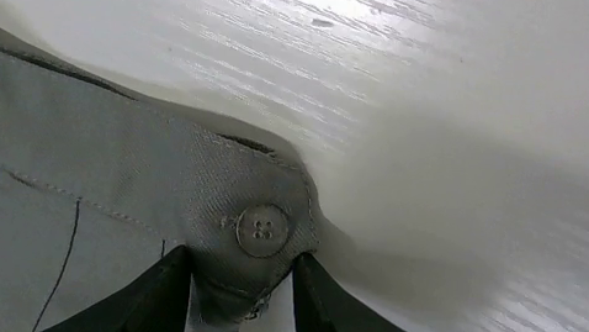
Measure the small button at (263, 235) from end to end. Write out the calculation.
True span ≈ 1.5 cm
Endpoints: (263, 205), (263, 257)
Span in the image = 257 − 205 = 52 px
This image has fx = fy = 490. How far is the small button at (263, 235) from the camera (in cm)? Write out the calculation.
Depth = focal length × true span / span in the image = 490 × 1.5 / 52 = 14.1 cm
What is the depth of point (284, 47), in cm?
13.1
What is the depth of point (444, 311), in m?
0.133
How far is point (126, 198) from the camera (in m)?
0.157
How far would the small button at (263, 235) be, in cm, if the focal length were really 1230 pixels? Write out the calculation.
Depth = focal length × true span / span in the image = 1230 × 1.5 / 52 = 35.5 cm
